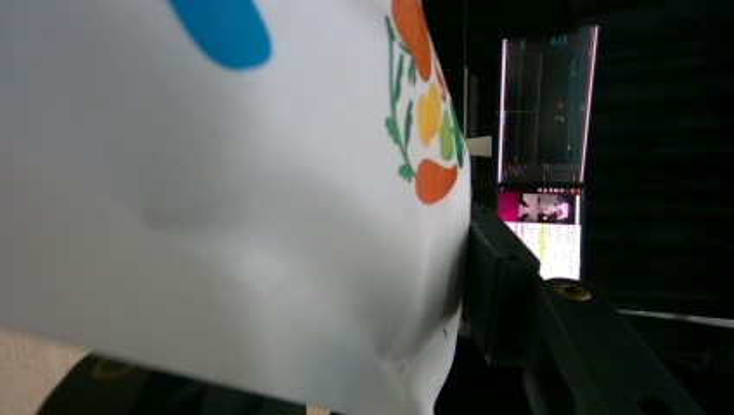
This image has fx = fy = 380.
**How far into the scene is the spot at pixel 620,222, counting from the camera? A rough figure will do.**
249 cm

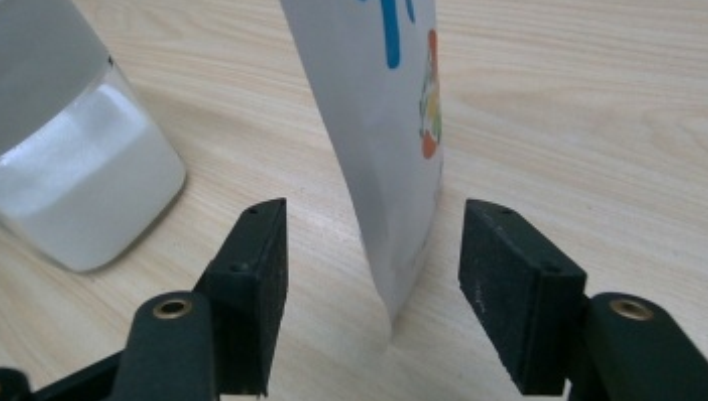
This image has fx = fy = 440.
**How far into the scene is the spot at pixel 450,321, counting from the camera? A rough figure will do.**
15 cm

